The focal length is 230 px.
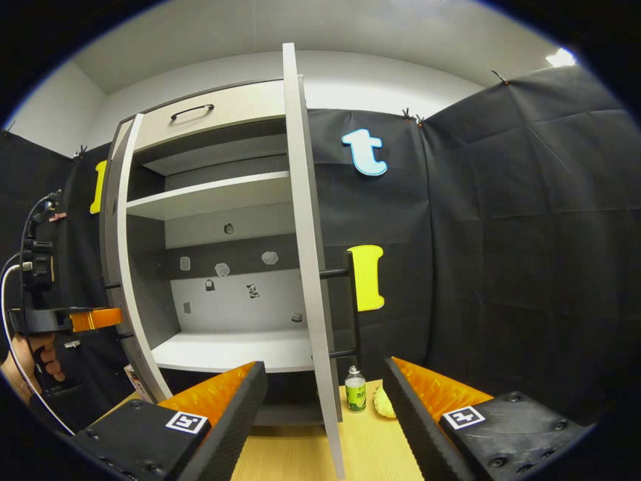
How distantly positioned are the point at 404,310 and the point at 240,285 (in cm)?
66.3

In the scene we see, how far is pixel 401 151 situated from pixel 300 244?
878mm

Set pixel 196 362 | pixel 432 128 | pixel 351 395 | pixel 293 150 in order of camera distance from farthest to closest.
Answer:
pixel 432 128, pixel 351 395, pixel 196 362, pixel 293 150

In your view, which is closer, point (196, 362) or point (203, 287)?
point (196, 362)

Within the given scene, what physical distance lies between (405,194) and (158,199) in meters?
0.84

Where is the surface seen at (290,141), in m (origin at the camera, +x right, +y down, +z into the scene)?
(-0.026, -0.102, 0.180)

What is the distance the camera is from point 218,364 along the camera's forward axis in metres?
0.40

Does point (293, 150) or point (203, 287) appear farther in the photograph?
point (203, 287)

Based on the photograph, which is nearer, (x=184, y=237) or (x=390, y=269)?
(x=184, y=237)

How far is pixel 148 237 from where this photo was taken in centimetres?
48.2

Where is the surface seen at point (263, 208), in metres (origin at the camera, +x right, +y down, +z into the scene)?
(-0.168, -0.113, 0.658)

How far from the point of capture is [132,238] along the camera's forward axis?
40.7 centimetres

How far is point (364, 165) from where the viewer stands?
2.698ft

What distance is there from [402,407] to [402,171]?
3.044ft

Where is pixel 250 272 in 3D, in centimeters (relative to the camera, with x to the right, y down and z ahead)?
(-21.2, 10.7, 65.6)

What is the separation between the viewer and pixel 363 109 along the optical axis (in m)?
0.81

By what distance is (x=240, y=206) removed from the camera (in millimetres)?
611

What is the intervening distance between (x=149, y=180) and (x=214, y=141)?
0.812 ft

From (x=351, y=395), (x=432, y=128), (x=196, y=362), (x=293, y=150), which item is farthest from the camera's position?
(x=432, y=128)

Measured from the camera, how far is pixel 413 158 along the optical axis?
33.63 inches

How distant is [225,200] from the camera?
0.51 m

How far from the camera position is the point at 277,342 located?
1.777ft

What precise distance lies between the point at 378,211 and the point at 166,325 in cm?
85.7
